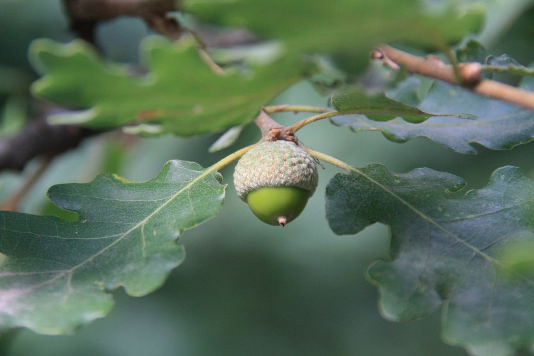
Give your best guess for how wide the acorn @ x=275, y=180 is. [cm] around 2.0 cm
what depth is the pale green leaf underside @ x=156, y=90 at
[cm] around 15.1 cm
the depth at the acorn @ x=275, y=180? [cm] around 19.1 cm
